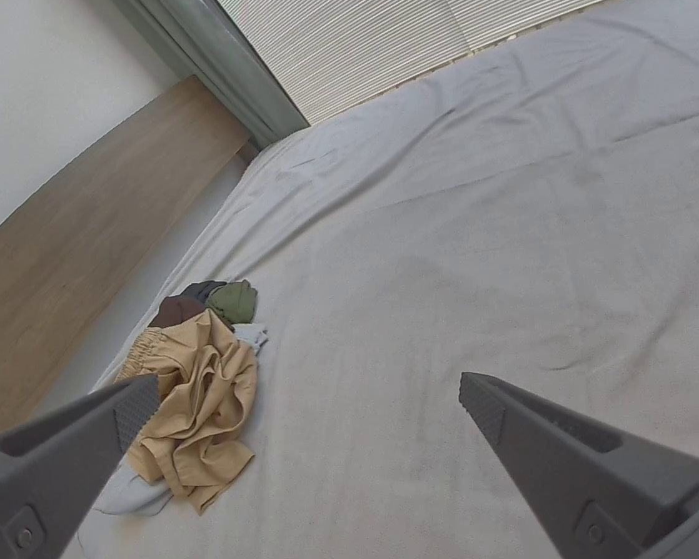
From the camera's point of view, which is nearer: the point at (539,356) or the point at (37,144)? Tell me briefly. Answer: The nearer one is the point at (539,356).
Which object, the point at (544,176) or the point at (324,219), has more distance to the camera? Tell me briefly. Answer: Probably the point at (324,219).
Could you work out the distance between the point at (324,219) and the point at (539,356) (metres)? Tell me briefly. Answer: roughly 0.479 m
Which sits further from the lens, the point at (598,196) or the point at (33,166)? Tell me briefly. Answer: The point at (33,166) lies farther out.
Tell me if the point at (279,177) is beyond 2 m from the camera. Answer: No.
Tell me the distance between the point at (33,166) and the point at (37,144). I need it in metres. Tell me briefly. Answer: Roughly 0.081 m.
